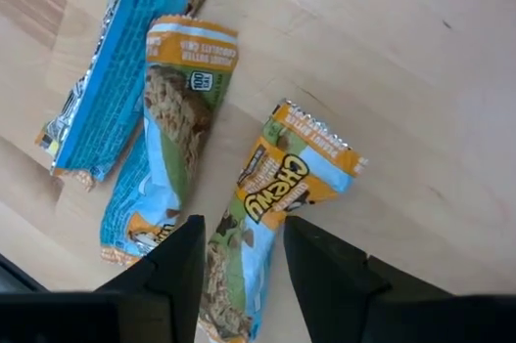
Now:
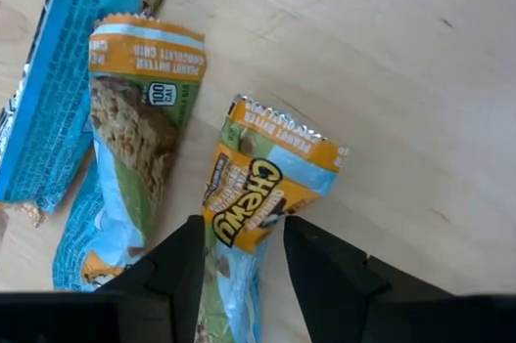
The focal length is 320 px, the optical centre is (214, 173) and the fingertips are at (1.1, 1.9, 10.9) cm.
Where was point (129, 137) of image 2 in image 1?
[174, 116]
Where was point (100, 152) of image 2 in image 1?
[149, 128]
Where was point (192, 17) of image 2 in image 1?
[228, 16]
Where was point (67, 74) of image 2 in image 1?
[124, 63]
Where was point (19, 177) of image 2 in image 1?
[79, 148]
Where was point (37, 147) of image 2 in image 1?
[96, 123]
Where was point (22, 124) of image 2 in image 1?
[86, 104]
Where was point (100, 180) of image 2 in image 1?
[147, 151]
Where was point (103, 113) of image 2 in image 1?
[154, 96]
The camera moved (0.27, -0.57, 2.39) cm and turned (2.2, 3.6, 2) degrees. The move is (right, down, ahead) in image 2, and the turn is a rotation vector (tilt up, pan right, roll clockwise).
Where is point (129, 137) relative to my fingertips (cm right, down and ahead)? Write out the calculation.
Same point in image 1: (174, 116)
Lens distortion: small
Corrected for the turn = (174, 116) rotated by (-2.2, -3.6, -2) degrees = (152, 130)
Disparity in x = 152 - 129 = 23 px
Pixels from centre = 152 - 214 = -62 px
Depth = (focal length * move right - pixels from centre * move ahead) / disparity = (320 * 0.27 - (-62) * 2.39) / 23 = (86.4 - (-148.18)) / 23 = 234.58 / 23 = 10.2 cm
Right of the camera = (x - centre x) * depth / focal length = (129 - 214) * 10.2 / 320 = -2.7 cm
Down from the camera = (y - centre y) * depth / focal length = (137 - 173) * 10.2 / 320 = -1.1 cm
From the fingertips = (right, down, depth) - fingertips = (-2.7, -1.1, 10.2) - (1.1, 1.9, 10.9) = (-3.8, -3.0, -0.7) cm
If I closed now, would that point be between the fingertips? no
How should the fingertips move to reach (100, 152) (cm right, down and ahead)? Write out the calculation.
Same point in image 1: (149, 128)
Lens distortion: small
Corrected for the turn = (149, 128) rotated by (-2.2, -3.6, -2) degrees = (127, 143)
Disparity in x = 127 - 100 = 27 px
Pixels from centre = 127 - 214 = -87 px
Depth = (focal length * move right - pixels from centre * move ahead) / disparity = (320 * 0.27 - (-87) * 2.39) / 27 = (86.4 - (-207.93)) / 27 = 294.33 / 27 = 10.9 cm
Right of the camera = (x - centre x) * depth / focal length = (100 - 214) * 10.9 / 320 = -3.9 cm
Down from the camera = (y - centre y) * depth / focal length = (152 - 173) * 10.9 / 320 = -0.7 cm
From the fingertips = (right, down, depth) - fingertips = (-3.9, -0.7, 10.9) - (1.1, 1.9, 10.9) = (-5.0, -2.6, 0.0) cm
If I closed now, would that point be between the fingertips? no
